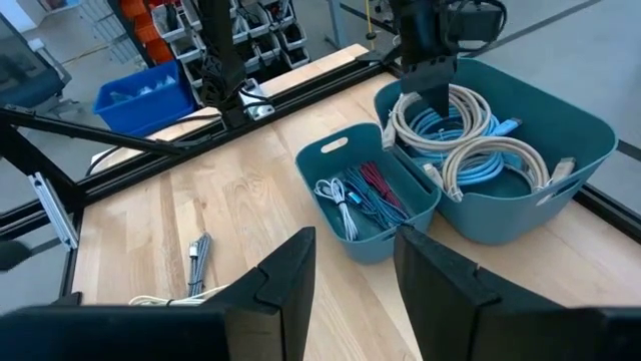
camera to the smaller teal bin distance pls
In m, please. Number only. 0.400
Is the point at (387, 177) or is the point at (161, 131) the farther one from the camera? point at (161, 131)
